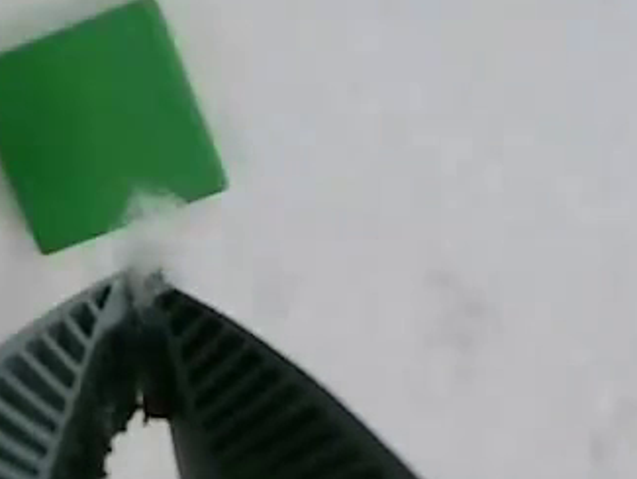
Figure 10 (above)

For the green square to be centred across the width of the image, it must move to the right.
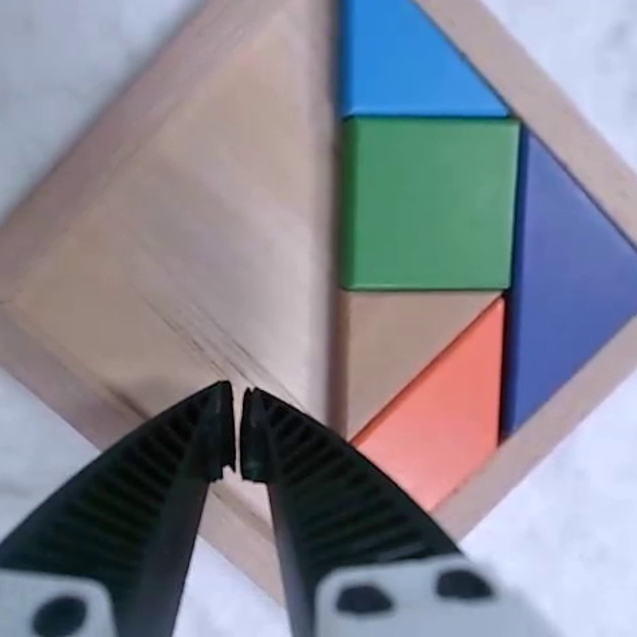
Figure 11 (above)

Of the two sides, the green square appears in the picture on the right.
